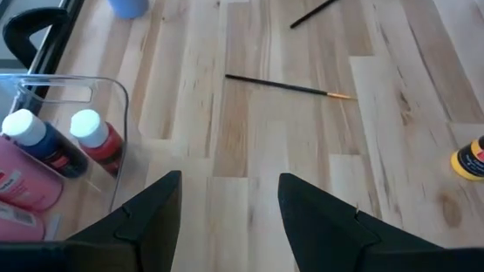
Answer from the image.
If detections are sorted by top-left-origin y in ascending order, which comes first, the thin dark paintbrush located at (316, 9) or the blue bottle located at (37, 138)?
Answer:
the thin dark paintbrush
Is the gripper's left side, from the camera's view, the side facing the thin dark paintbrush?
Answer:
no
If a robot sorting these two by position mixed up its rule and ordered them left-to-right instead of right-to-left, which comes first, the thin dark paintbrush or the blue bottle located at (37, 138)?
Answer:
the blue bottle
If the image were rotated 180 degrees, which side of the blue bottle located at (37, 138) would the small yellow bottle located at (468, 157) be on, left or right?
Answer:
left
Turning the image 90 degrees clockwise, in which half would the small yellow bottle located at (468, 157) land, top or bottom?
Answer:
bottom
